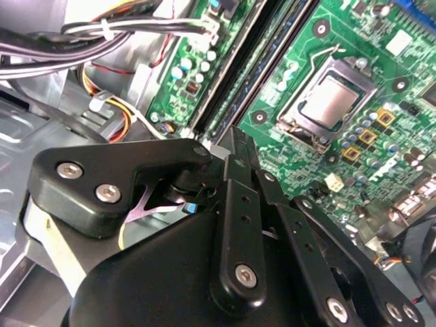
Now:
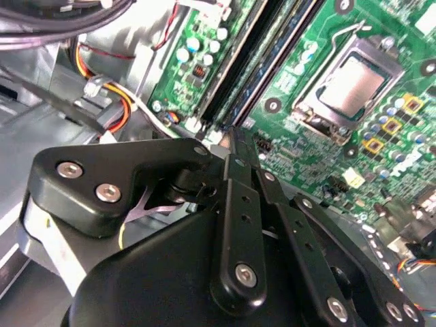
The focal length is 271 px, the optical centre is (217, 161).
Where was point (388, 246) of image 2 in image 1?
[366, 245]
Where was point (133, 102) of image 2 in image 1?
[133, 114]
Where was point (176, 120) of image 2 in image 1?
[172, 130]
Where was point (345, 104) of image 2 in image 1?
[324, 117]
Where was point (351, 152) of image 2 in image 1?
[331, 159]
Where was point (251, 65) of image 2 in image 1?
[239, 81]
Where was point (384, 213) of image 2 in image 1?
[363, 215]
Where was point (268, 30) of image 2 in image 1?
[253, 51]
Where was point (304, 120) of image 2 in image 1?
[288, 130]
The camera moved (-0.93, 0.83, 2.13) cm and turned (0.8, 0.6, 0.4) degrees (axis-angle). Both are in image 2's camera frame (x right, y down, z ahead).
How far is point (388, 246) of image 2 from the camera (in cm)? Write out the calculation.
Match in image 1: (366, 245)
Lens distortion: small
With the camera's turn undone = (366, 245) rotated by (-0.8, -0.6, -0.4) degrees = (364, 248)
Parallax in x = 364 - 388 = -24 px
Pixels from centre = 364 - 217 = 147 px
Depth = (focal length * move right - pixels from centre * move ahead) / parallax = (271 * (-0.93) - 147 * 2.13) / (-24) = (-252.03 - 313.11) / (-24) = -565.14 / (-24) = 23.5 cm
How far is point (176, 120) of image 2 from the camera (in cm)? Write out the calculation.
Match in image 1: (172, 130)
Lens distortion: small
With the camera's turn undone = (172, 130) rotated by (-0.8, -0.6, -0.4) degrees = (169, 134)
Parallax in y = 134 - 120 = 14 px
Pixels from centre = 134 - 161 = -27 px
Depth = (focal length * move down - pixels from centre * move ahead) / parallax = (271 * 0.83 - (-27) * 2.13) / 14 = (224.93 - (-57.51)) / 14 = 282.44 / 14 = 20.2 cm
